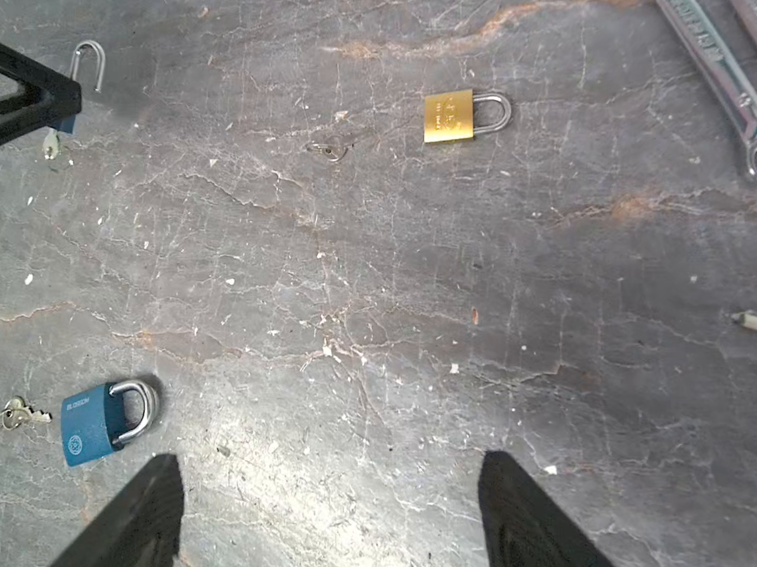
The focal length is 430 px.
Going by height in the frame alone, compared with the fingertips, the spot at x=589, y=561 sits lower.
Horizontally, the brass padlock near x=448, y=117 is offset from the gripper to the right.
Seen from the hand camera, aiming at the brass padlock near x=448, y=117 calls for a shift up.
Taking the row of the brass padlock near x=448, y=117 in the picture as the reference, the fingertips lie below it.
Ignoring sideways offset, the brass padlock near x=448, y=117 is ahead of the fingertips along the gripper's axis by 0.158 m.
